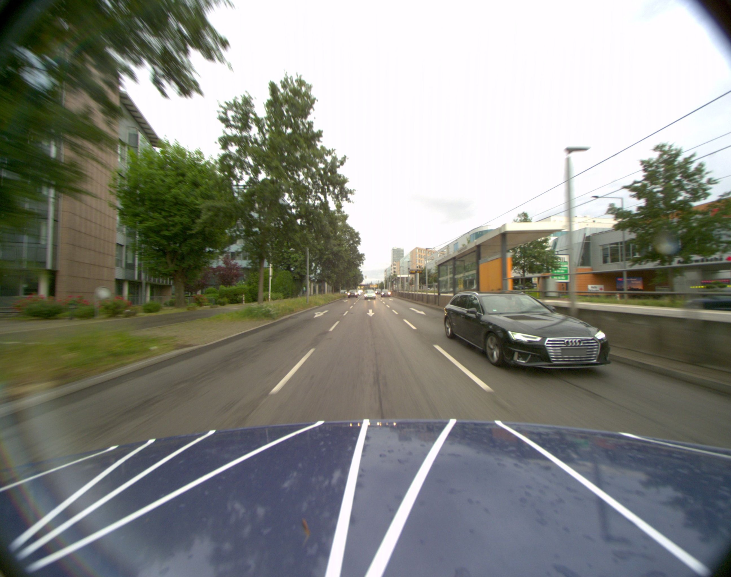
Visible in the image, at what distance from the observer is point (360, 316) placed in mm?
15775

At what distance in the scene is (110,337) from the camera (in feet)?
21.6

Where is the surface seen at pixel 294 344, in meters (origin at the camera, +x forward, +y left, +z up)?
(8.18, 2.31, -1.68)

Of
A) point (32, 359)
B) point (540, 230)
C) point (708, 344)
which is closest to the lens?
point (708, 344)

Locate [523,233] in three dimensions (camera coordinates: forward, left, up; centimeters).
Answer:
(984, -600, 223)

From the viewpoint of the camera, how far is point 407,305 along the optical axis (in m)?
23.7

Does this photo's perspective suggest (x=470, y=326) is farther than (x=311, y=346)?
No

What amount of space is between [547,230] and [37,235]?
13232 mm

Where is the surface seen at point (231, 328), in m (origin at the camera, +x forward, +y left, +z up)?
(10.97, 5.79, -1.61)

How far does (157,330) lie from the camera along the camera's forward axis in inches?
397

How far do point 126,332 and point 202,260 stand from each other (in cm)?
1618

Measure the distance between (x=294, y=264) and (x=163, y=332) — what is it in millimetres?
32718

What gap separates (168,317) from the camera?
13.8 m

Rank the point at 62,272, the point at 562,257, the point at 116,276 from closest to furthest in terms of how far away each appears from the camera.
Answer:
1. the point at 62,272
2. the point at 116,276
3. the point at 562,257

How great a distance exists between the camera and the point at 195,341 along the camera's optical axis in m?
8.44

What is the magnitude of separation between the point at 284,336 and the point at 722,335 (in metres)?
10.3

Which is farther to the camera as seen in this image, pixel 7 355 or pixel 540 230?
pixel 540 230

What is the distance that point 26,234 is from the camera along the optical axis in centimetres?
364

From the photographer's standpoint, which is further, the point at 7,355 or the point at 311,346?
the point at 311,346

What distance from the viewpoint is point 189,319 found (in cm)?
1342

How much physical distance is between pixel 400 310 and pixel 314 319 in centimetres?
666

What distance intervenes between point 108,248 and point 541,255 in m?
53.0

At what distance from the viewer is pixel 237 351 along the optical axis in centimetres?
733
